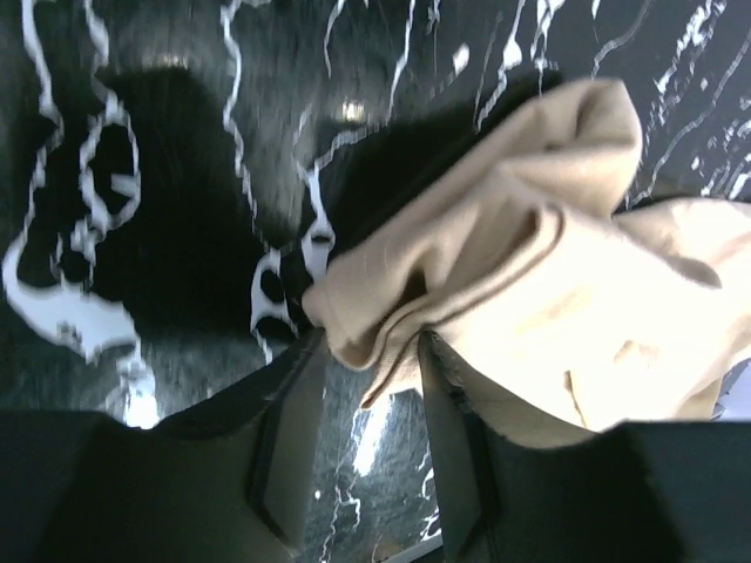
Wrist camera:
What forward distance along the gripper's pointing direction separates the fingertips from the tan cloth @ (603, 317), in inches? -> 0.7 inches.
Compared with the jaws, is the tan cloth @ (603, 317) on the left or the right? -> Right.
